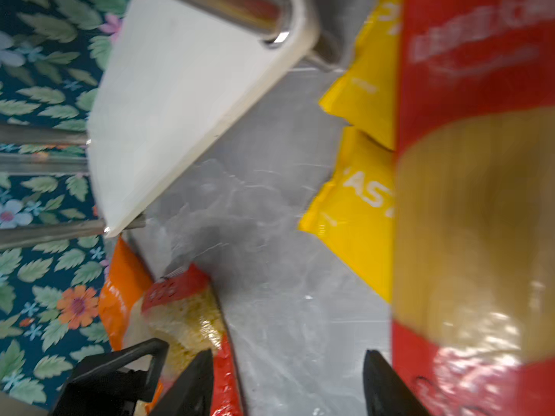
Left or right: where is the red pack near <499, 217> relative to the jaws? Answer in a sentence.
To bring the tool in line with the red pack near <499, 217>, nudge it right.
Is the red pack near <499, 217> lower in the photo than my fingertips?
No.
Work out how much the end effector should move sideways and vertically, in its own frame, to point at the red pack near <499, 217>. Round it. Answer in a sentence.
The sideways and vertical offset from the gripper's axis to the red pack near <499, 217> is 10 centimeters to the right and 4 centimeters up.
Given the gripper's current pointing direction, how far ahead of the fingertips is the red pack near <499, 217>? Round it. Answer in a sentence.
In the pointing direction, the distance still to close between the jaws and the red pack near <499, 217> is 4 centimeters.
